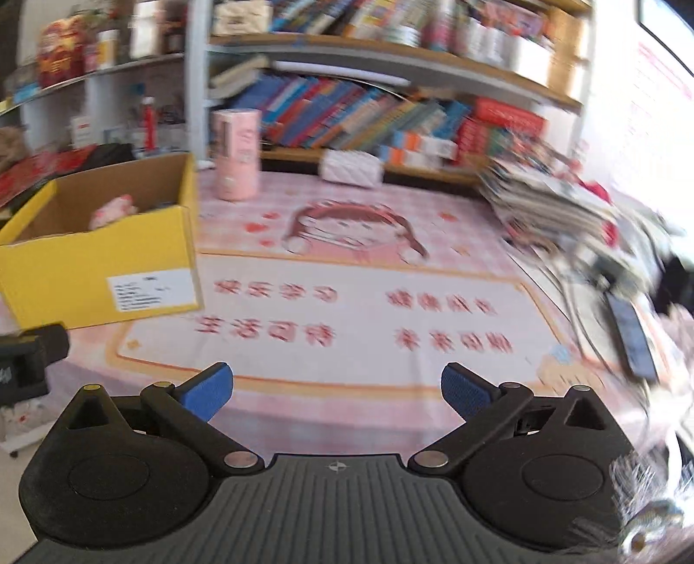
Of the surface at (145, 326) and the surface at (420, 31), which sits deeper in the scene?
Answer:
The surface at (420, 31).
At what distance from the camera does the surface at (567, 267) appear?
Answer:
Roughly 458 mm.
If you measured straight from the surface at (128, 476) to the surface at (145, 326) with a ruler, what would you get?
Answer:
Roughly 291 mm.
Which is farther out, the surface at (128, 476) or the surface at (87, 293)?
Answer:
The surface at (87, 293).
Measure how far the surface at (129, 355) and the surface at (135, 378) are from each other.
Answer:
Roughly 30 mm.
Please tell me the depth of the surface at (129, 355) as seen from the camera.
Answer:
Roughly 259 mm.
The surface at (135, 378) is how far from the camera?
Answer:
Roughly 241 mm.
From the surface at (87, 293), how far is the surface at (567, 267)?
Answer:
Roughly 684 mm.
